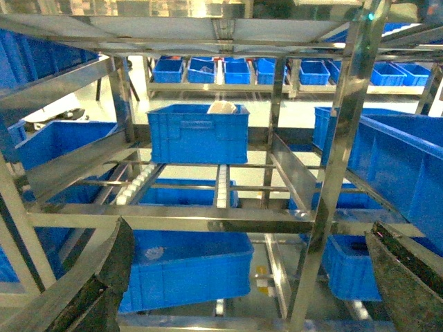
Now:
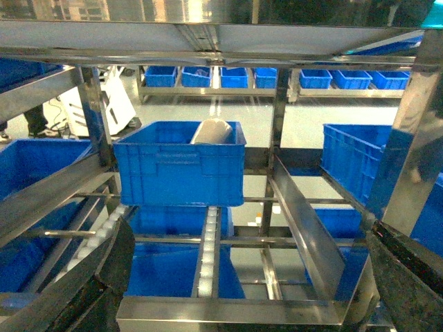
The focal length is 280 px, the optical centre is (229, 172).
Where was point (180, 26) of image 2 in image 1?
[214, 20]
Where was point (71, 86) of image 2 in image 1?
[106, 73]
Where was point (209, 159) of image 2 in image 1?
[221, 125]
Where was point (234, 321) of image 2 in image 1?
[243, 221]
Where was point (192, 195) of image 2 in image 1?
[207, 155]
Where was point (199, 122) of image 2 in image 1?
[209, 105]
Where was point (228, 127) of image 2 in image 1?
[234, 108]
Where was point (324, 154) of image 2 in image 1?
[315, 132]
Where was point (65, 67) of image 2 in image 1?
[102, 57]
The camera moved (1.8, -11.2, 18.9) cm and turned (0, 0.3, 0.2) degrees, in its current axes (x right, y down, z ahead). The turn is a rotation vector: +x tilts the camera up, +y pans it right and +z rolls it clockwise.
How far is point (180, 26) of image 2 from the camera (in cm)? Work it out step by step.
Same point in image 1: (214, 20)
Lens distortion: small
Corrected for the turn = (214, 20) rotated by (0, -0.3, -0.2) degrees = (212, 20)
Disparity in x = 212 - 180 = 32 px
Pixels from centre = 212 - 229 = -17 px
Depth = (focal length · move right - pixels from centre · move ahead) / disparity = (280 · 1.8 - (-17) · 18.9) / 32 = (504 - (-321.3)) / 32 = 825.3 / 32 = 25.8 cm
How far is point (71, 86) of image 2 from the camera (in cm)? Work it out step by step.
Same point in image 1: (106, 73)
Lens distortion: small
Corrected for the turn = (106, 73) rotated by (0, -0.3, -0.2) degrees = (104, 73)
Disparity in x = 104 - 71 = 33 px
Pixels from centre = 104 - 229 = -125 px
Depth = (focal length · move right - pixels from centre · move ahead) / disparity = (280 · 1.8 - (-125) · 18.9) / 33 = (504 - (-2362.5)) / 33 = 2866.5 / 33 = 86.9 cm
